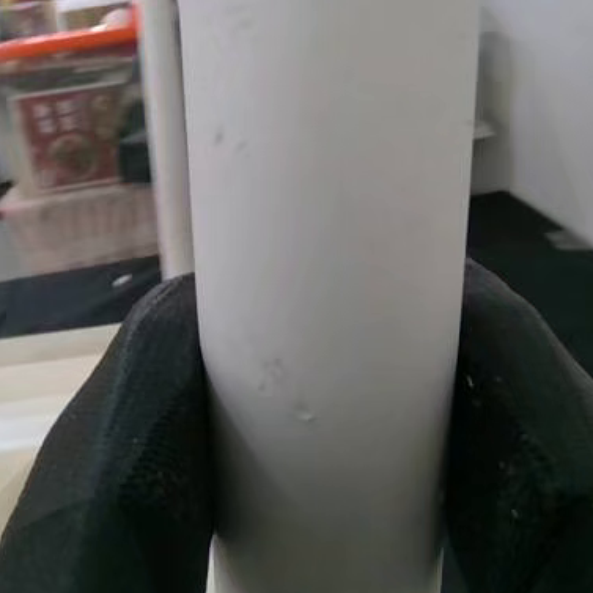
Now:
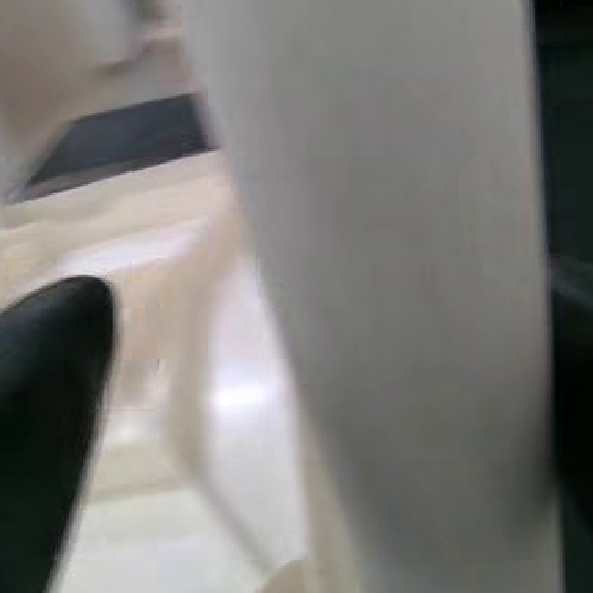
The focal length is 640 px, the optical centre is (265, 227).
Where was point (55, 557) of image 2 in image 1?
on the gripper
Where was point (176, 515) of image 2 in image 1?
out of view
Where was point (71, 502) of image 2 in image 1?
on the gripper
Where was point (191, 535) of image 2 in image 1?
out of view
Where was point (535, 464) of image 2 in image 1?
on the gripper
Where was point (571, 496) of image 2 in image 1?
on the gripper
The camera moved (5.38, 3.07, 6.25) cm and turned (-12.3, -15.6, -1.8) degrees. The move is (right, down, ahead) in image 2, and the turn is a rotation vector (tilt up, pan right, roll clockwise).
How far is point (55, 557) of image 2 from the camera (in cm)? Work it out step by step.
Same point in image 1: it moves with the camera, so can't triangulate
Depth ≈ 7.4 cm
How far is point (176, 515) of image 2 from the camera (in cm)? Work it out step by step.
Same point in image 1: out of view, so can't triangulate
Depth ≈ 27.8 cm
